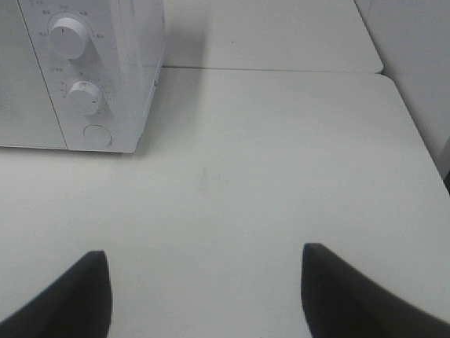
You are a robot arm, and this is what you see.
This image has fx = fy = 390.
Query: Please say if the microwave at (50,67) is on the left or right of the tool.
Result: left
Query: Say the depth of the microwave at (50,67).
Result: 0.442 m
